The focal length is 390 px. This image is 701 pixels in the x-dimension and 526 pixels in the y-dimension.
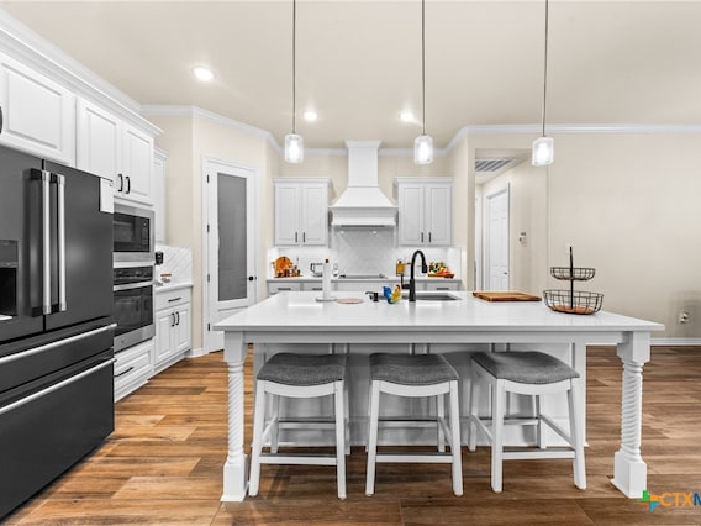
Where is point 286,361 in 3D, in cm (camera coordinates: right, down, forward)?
(-34, 52, 205)

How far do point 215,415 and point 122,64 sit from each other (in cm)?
309

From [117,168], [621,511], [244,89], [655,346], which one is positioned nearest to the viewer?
[621,511]

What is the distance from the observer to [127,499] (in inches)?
73.9

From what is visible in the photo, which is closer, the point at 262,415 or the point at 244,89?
the point at 262,415

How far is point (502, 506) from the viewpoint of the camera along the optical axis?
1.84 meters

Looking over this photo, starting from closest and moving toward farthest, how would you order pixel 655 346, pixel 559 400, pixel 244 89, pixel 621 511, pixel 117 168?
pixel 621 511
pixel 559 400
pixel 117 168
pixel 244 89
pixel 655 346

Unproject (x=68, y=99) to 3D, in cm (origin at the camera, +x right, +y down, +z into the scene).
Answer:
(-179, -104, 245)

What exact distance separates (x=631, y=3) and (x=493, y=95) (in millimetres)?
1475

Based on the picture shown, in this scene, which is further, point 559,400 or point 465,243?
point 465,243

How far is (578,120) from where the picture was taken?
4.73 meters

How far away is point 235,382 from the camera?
1890mm

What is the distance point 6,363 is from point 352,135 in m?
4.46

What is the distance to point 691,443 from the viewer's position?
2433 millimetres

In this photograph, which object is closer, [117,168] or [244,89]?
[117,168]

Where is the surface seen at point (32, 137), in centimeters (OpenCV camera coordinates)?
(-178, -70, 216)

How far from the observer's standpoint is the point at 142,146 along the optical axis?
3.32 m

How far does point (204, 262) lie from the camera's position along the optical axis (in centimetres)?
443

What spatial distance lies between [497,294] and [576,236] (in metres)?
2.91

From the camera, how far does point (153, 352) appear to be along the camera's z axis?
3477mm

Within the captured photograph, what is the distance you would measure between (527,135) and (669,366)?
3.04 m

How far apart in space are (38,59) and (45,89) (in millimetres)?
157

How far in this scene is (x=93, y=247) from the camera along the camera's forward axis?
2198 millimetres
